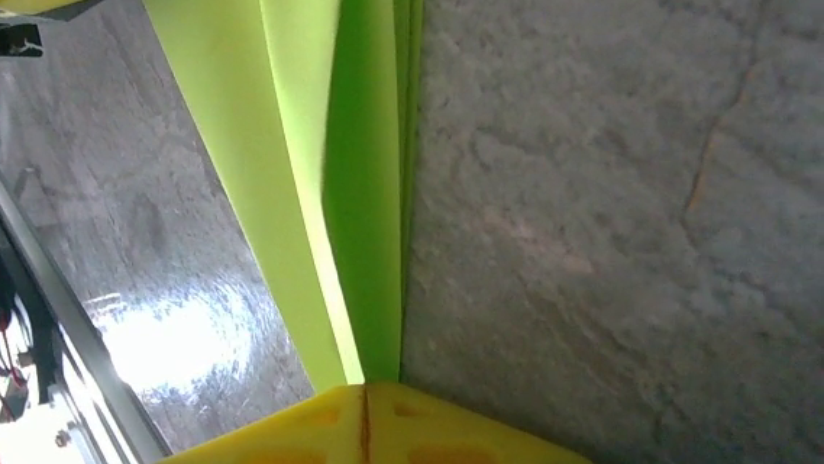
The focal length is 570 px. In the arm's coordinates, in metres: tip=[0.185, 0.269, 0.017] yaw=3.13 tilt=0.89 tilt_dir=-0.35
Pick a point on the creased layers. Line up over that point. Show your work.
Creased layers: pixel (364, 138)
Spot straight below the gripper: (391, 401)
Gap right in the image ≈ -0.002 m
Gap up in the image ≈ 0.045 m
Image right, in the arm's axes = (cos(yaw), sin(yaw)) = (cos(3.13), sin(3.13)) = (-1.000, 0.012)
Image up, in the arm's axes = (-sin(yaw), cos(yaw)) = (-0.012, -1.000)
Move = gap right * image right + gap up * image up = -0.002 * (-1.000, 0.012) + 0.045 * (-0.012, -1.000) = (0.001, -0.045) m
Target = tip + move = (0.185, 0.269) + (0.001, -0.045) = (0.186, 0.224) m
Length of the move = sqrt(0.001^2 + (-0.045)^2) = 0.045 m
Lined up before the move (within 0.02 m)? 0.045 >= 0.02, so no
